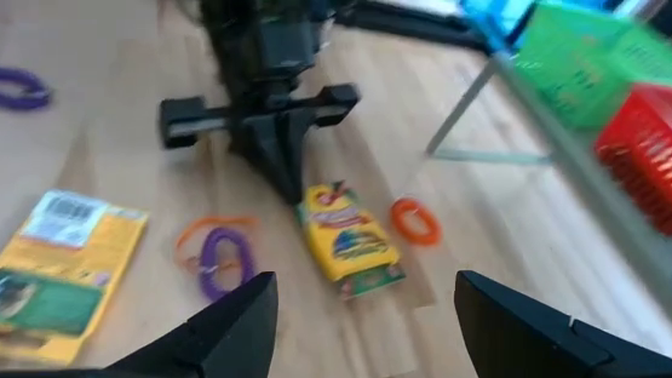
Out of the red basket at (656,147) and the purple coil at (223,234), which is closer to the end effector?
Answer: The purple coil
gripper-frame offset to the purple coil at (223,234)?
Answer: 9.9 cm left, then 6.3 cm down, then 17.9 cm forward
